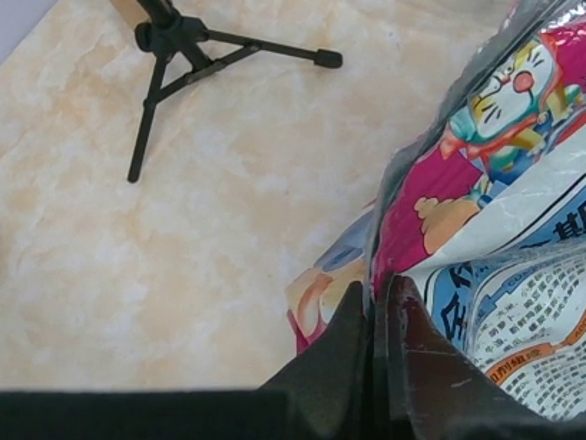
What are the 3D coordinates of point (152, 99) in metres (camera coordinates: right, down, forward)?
(-0.103, -0.090, 0.483)

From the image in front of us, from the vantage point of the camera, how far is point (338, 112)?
1.576 feet

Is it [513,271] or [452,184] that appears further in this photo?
[513,271]

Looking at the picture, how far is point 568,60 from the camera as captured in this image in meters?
0.125

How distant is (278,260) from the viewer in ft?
1.502

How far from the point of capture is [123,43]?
563 millimetres

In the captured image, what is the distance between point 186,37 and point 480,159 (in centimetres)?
37.1

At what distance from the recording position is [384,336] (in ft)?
0.343

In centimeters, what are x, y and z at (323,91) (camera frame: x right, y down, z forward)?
(2.5, -10.2, 49.0)

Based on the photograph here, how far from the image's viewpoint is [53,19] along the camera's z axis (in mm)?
595

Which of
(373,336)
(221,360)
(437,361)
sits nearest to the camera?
(437,361)

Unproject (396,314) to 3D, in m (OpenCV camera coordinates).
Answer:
(0.019, 0.017, 0.111)

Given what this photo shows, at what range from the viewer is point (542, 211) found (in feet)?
0.488

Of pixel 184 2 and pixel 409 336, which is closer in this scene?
pixel 409 336

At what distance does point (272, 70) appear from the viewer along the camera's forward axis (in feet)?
1.673

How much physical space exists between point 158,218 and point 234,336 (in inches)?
4.50

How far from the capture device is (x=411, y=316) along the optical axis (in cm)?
11.1

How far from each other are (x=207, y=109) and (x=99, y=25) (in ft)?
0.478

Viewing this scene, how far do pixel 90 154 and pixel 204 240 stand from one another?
0.434 feet

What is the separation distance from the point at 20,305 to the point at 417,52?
14.36 inches

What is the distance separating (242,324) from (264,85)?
0.192 meters

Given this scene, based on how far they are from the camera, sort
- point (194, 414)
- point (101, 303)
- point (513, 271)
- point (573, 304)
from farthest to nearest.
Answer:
point (101, 303) → point (573, 304) → point (513, 271) → point (194, 414)

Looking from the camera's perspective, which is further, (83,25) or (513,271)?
(83,25)
